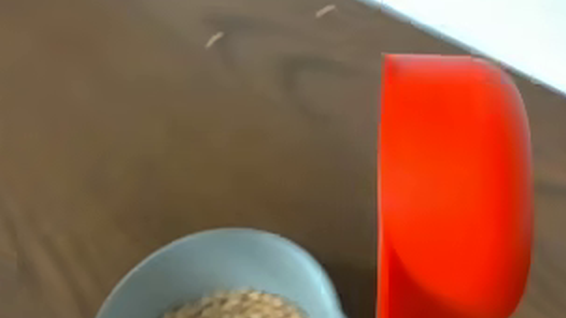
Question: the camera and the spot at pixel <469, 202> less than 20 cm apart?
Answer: yes

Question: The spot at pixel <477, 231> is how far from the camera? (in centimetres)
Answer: approx. 9.4 cm

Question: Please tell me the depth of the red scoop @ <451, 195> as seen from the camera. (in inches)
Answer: approx. 3.8 in

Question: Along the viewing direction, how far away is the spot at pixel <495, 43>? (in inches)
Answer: approx. 18.2 in

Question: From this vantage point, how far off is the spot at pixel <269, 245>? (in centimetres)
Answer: approx. 31.1 cm

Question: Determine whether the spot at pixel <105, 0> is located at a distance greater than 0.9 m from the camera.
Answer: no

